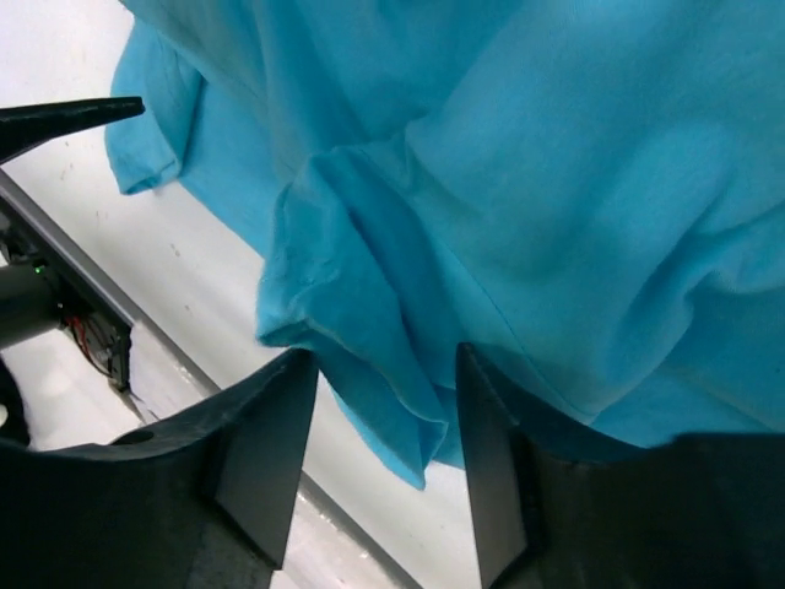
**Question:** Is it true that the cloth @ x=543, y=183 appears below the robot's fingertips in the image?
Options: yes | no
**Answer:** no

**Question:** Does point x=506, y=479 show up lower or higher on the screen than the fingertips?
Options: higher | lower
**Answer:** lower

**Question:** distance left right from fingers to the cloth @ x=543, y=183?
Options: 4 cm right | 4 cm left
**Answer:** 4 cm right

